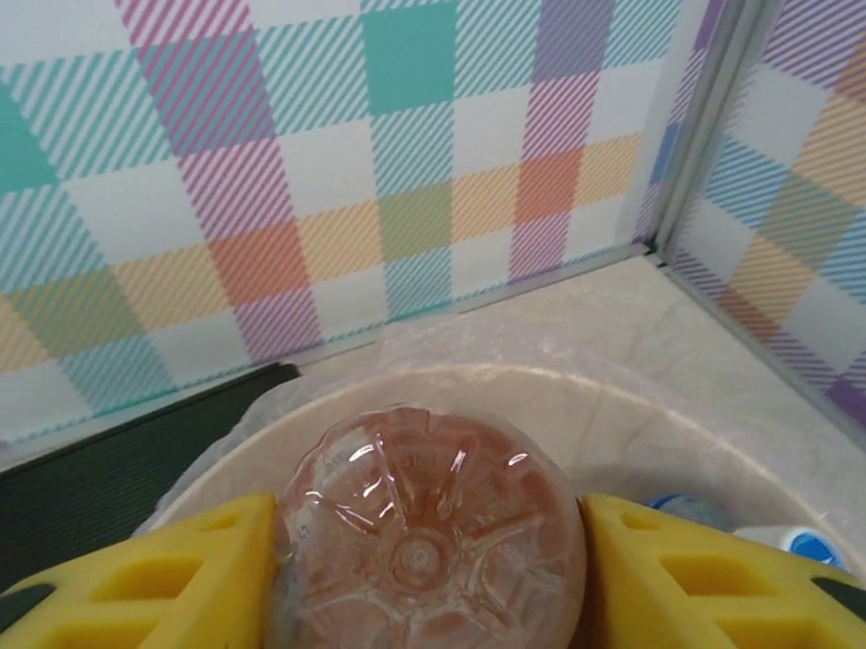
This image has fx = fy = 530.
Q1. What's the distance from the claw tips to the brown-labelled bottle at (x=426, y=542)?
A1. 0.010 m

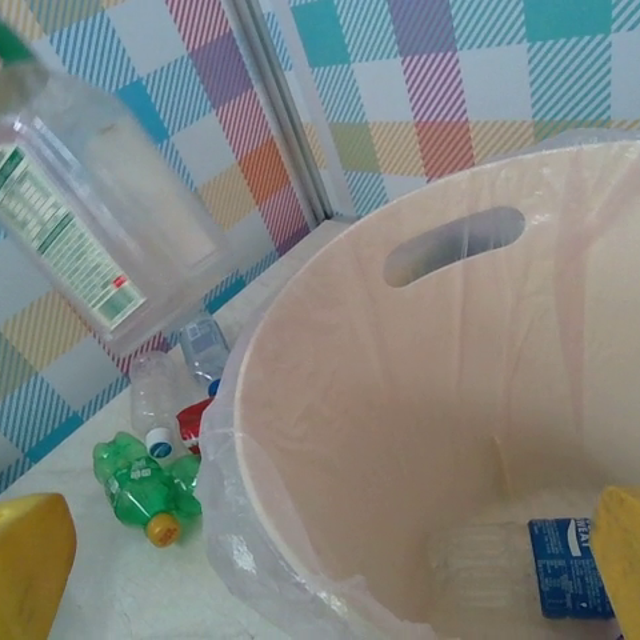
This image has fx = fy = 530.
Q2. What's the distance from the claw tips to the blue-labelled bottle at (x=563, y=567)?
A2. 0.316 m

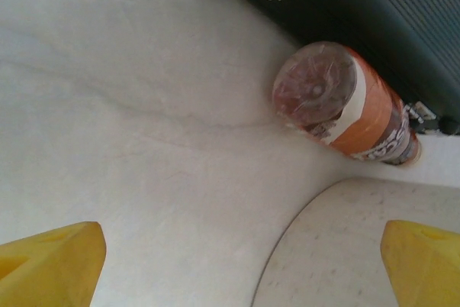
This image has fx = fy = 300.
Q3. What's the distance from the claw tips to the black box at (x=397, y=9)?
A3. 0.149 m

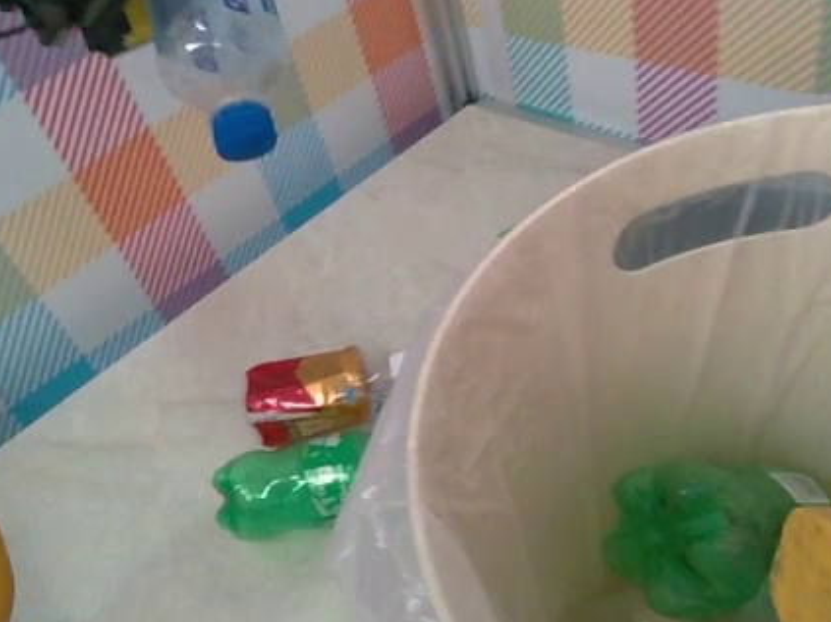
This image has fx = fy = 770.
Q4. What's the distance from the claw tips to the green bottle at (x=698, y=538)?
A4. 0.254 m

